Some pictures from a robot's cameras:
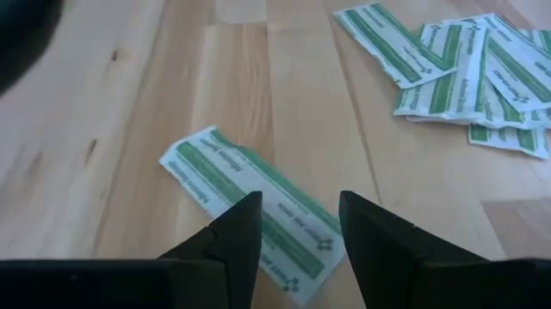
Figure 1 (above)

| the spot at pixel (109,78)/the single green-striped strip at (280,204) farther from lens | The spot at pixel (109,78) |
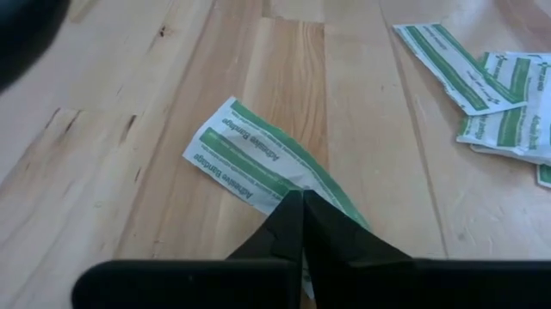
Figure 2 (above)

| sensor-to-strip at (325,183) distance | 12.0 cm |
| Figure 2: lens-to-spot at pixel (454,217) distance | 11.7 cm |
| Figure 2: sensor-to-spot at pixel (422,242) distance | 11.0 cm |
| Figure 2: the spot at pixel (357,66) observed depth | 16.8 cm |
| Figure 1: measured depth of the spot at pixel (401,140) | 13.8 cm |
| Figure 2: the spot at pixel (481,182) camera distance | 12.8 cm |
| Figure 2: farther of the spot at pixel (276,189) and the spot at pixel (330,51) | The spot at pixel (330,51) |
